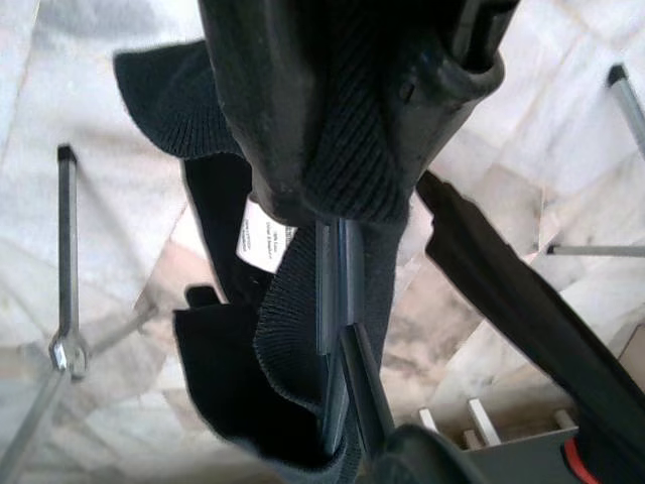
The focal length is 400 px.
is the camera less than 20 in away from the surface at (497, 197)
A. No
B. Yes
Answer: A. No
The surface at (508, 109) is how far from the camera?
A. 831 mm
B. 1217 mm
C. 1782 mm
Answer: A. 831 mm
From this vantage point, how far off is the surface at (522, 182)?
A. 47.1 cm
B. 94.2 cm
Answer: B. 94.2 cm
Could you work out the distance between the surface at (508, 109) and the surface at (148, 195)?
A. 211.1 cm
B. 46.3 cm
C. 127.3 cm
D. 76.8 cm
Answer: D. 76.8 cm
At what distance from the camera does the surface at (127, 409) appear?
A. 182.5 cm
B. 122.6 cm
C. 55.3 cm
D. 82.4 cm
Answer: B. 122.6 cm
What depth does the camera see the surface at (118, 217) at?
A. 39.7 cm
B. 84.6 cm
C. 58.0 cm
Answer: B. 84.6 cm
